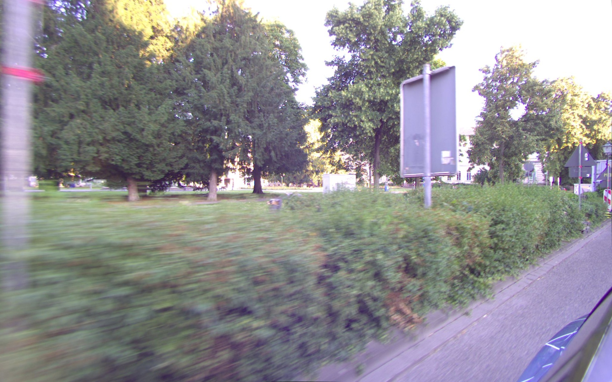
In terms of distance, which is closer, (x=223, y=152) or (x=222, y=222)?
(x=222, y=222)

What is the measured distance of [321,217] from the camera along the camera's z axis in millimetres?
3310

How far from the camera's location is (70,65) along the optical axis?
1.68m

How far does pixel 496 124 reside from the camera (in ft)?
102

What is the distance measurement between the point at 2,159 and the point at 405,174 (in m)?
23.3

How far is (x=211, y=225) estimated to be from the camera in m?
9.59

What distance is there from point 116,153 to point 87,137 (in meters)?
1.49

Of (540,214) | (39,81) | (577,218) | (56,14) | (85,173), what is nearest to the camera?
(56,14)

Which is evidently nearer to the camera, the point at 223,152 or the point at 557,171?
the point at 223,152

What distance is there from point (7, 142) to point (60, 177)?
17549 mm

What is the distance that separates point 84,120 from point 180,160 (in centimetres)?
569

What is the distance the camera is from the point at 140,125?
14.8 meters

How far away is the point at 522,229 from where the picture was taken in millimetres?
5076

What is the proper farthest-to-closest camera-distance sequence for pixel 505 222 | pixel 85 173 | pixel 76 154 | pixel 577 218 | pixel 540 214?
pixel 85 173 → pixel 76 154 → pixel 577 218 → pixel 540 214 → pixel 505 222

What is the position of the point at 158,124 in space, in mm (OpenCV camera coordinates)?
(-7050, -2958, 15565)

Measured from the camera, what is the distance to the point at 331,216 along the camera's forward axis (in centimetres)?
331

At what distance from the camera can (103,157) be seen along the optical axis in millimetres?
14366

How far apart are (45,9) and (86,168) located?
15666 mm

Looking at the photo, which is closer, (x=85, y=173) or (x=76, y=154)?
(x=76, y=154)

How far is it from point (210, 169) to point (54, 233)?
1361 cm

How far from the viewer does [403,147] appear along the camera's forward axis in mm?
5483

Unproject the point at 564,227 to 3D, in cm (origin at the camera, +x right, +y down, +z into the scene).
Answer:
(660, 98, 795)

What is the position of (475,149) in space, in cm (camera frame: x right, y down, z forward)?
(1771, -373, 3222)
